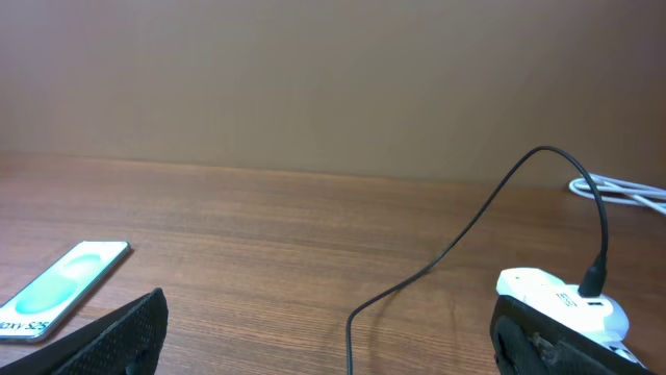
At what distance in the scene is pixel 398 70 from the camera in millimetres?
544

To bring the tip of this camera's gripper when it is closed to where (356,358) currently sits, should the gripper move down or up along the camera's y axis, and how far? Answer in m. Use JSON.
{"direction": "down", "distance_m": 0.111}

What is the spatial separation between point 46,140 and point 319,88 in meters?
0.61

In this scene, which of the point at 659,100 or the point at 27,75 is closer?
the point at 659,100

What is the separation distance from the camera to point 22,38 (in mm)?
626

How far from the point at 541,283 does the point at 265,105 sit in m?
0.49

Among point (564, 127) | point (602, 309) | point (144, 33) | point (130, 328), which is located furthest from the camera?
point (144, 33)

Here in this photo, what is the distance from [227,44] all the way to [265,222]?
317 mm

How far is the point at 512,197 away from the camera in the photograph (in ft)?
1.80

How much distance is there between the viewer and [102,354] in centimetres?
6.9

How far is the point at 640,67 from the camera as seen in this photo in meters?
0.49

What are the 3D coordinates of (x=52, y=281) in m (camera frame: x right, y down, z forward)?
(-0.297, 0.102, 0.358)

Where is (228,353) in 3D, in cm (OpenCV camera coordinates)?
(-8.7, 14.3, 28.9)

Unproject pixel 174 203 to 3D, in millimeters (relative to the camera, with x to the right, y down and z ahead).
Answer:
(-244, 27, 529)

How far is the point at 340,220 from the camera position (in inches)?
19.15

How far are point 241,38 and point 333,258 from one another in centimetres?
40.0

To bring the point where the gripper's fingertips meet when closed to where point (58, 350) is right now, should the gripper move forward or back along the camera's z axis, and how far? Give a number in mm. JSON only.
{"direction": "back", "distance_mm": 33}

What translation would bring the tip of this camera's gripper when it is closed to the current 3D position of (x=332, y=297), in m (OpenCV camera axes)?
(0.003, 0.080, 0.254)

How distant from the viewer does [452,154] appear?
589mm

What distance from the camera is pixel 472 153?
58.2 cm

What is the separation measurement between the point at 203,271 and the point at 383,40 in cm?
42.4

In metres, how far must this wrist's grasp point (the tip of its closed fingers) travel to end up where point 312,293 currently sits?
0.27

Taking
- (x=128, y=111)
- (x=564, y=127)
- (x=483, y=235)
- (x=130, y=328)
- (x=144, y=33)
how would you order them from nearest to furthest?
1. (x=130, y=328)
2. (x=483, y=235)
3. (x=564, y=127)
4. (x=144, y=33)
5. (x=128, y=111)

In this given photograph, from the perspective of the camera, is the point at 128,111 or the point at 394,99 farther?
the point at 128,111

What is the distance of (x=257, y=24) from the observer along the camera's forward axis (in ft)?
1.80

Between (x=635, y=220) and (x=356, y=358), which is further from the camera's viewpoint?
(x=635, y=220)

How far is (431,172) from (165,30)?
526mm
